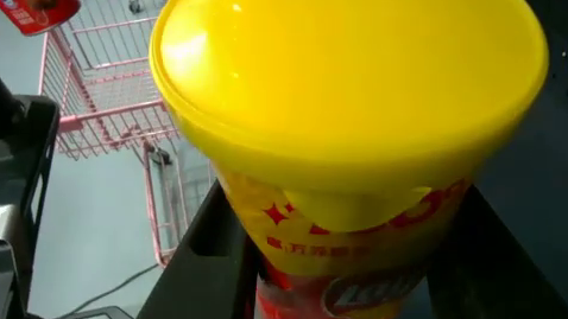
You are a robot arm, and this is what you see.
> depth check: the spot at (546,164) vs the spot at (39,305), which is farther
spot at (39,305)
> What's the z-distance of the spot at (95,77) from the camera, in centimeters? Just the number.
113
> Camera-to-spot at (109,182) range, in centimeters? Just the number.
151
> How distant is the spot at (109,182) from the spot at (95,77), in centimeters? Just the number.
51
